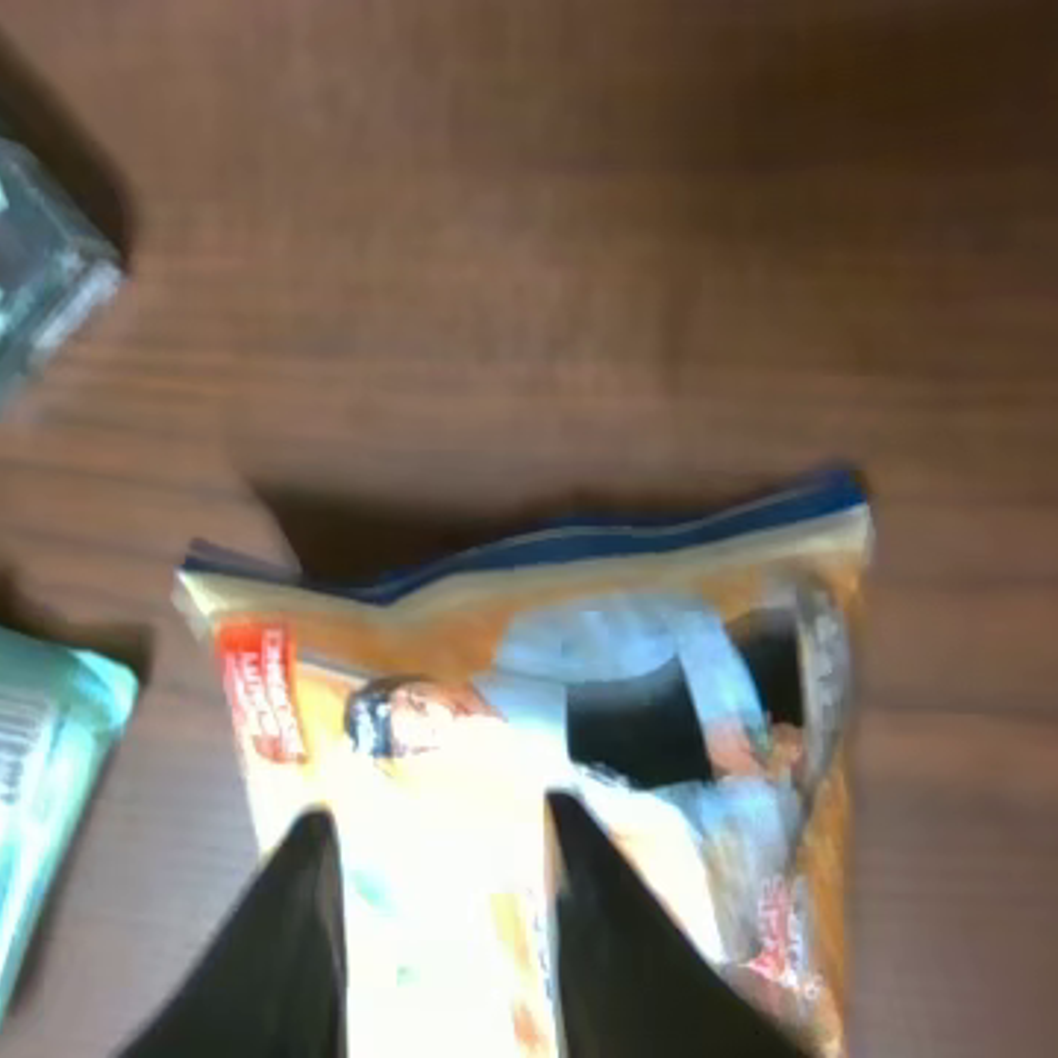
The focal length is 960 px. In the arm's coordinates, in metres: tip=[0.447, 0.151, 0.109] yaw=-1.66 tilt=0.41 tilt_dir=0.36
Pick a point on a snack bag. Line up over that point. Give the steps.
Snack bag: pixel (606, 659)
Going straight down, the gripper lands at: (490, 698)
Error right in the picture ≈ 0.021 m
Error up in the picture ≈ 0.006 m
Picture right, in the arm's axes = (cos(yaw), sin(yaw)) = (cos(-1.66), sin(-1.66)) = (-0.089, -0.996)
Picture up, in the arm's axes = (-sin(yaw), cos(yaw)) = (0.996, -0.089)
Move = error right × picture right + error up × picture up = 0.021 × (-0.089, -0.996) + 0.006 × (0.996, -0.089) = (0.004, -0.021) m
Target = tip + move = (0.447, 0.151) + (0.004, -0.021) = (0.451, 0.130) m
Length of the move = √(0.004² + (-0.021)²) = 0.021 m
Lined up before moving (within 0.02 m)? 0.021 ≥ 0.02, so no
